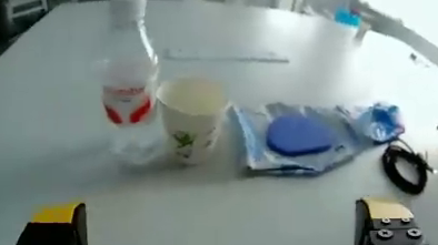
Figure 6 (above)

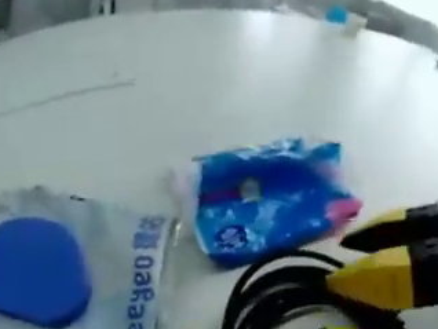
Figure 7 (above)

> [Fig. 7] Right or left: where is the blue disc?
Left
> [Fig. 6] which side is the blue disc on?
Right
